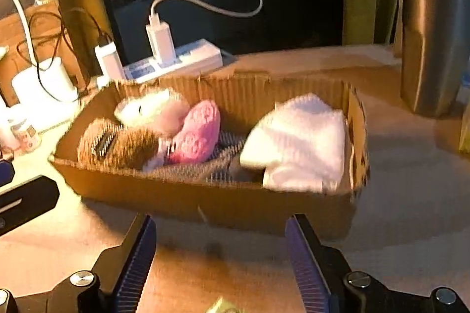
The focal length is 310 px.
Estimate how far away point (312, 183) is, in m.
0.199
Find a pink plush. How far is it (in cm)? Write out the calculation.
Pixel: (195, 141)
Opposite edges: (182, 127), (215, 145)
Size in the image = √((215 - 182)² + (145 - 127)²) = 38 px
Actual size ≈ 3.5 cm
Depth = focal length × actual size / size in the image = 310 × 3.5 / 38 = 28.6 cm
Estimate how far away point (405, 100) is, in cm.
31.6
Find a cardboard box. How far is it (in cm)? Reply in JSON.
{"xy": [245, 99], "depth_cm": 29.6}
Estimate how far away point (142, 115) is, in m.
0.296
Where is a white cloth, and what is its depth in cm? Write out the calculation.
Pixel: (297, 141)
Opposite edges: (247, 138), (344, 145)
Size in the image = √((344 - 247)² + (145 - 138)²) = 97 px
Actual size ≈ 7.8 cm
Depth = focal length × actual size / size in the image = 310 × 7.8 / 97 = 24.9 cm
